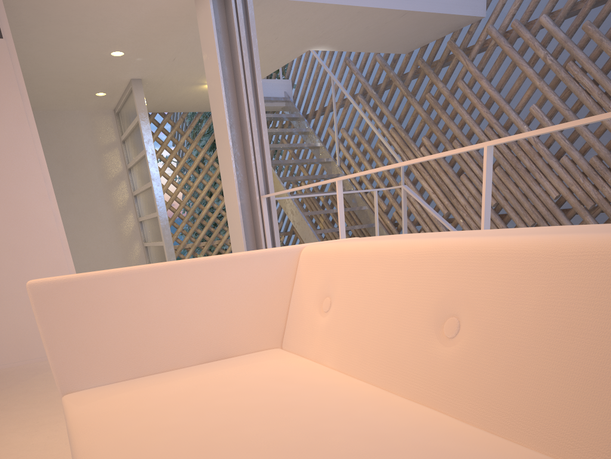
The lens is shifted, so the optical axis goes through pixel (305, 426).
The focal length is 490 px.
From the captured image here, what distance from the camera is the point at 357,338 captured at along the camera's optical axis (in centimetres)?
60

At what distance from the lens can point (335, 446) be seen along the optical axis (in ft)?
1.29

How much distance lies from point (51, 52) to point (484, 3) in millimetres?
1963

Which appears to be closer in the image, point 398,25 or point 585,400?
point 585,400

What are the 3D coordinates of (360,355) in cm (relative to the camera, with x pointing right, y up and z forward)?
(7, 9, 59)

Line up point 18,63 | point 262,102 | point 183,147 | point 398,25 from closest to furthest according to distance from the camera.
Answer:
point 18,63
point 262,102
point 398,25
point 183,147

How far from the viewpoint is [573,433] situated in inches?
14.0

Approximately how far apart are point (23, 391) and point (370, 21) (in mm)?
2164

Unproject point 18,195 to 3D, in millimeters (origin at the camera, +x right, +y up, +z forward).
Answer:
(-962, 777, 1647)

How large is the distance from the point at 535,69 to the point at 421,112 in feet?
6.05

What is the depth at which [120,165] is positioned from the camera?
3.30m

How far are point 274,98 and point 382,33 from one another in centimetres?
136

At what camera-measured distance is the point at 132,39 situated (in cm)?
209

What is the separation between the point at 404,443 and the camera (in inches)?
15.2

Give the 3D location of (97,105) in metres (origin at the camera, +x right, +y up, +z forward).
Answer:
(-1.29, 1.99, 3.04)

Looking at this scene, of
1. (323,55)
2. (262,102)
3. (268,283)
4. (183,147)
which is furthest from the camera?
(183,147)

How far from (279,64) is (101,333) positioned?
2.70m

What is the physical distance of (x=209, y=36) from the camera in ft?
5.58

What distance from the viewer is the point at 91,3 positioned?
5.73 feet

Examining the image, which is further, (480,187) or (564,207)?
(564,207)

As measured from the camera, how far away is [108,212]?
336 cm

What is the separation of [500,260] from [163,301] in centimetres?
45

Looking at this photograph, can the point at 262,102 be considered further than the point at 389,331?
Yes
